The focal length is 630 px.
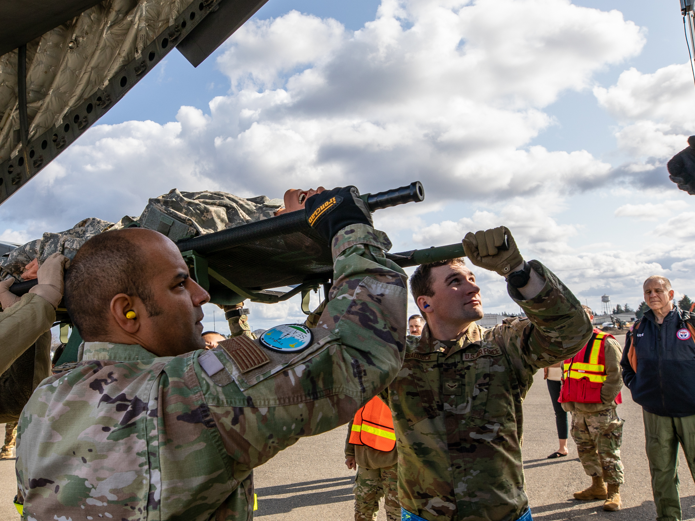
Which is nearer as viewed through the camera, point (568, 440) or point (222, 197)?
point (222, 197)

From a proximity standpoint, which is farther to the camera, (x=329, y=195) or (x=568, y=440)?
(x=568, y=440)

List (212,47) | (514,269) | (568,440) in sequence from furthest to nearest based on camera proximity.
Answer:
(568,440) > (212,47) > (514,269)

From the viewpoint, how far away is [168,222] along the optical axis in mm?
2157

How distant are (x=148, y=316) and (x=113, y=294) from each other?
103 millimetres

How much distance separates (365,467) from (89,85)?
12.5 ft

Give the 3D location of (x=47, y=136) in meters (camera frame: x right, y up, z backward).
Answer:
(-2.61, 1.08, -5.33)

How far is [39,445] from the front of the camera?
1418 mm

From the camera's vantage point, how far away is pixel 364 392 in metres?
1.40

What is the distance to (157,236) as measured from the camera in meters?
1.68

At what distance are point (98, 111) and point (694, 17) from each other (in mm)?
4219

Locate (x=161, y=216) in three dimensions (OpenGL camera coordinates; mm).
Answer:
(-651, 155, -2169)

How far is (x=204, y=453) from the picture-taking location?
1.34 meters

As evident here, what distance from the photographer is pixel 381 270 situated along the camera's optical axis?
4.90 ft

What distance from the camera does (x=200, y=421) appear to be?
1.34 metres

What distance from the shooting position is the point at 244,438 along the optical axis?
1348mm

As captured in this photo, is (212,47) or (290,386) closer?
(290,386)

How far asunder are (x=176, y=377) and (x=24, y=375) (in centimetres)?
173

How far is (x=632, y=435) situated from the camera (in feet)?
30.2

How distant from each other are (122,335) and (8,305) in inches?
38.4

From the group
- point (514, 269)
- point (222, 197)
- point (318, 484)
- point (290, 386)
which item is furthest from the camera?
point (318, 484)

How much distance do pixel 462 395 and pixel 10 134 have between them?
497cm

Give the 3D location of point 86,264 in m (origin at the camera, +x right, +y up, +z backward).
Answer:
(-0.70, -0.01, -1.67)
